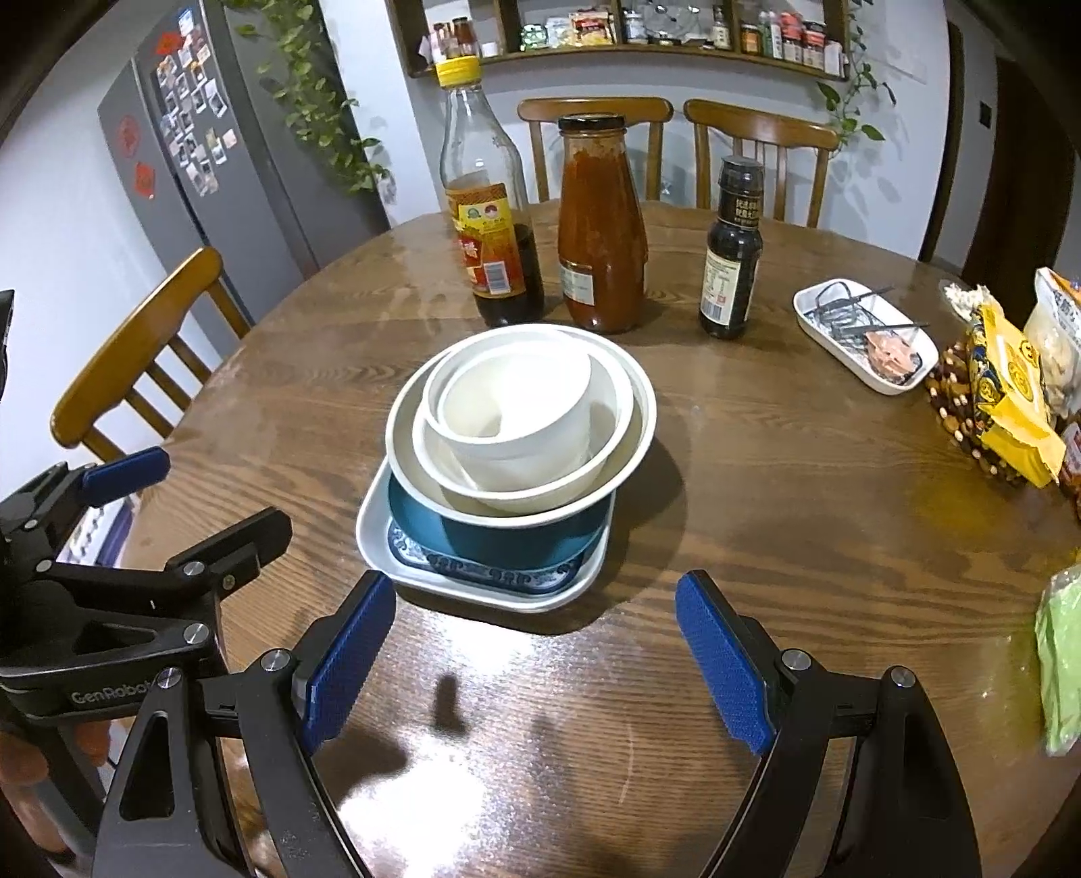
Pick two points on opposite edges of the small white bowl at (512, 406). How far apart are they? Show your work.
Real size ≈ 8.2 cm
Opposite edges: (421, 413), (589, 416)
Size in pixels = √((589 - 421)² + (416 - 413)²) = 168 px
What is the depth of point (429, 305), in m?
0.42
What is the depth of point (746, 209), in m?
0.23
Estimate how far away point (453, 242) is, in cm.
52.1
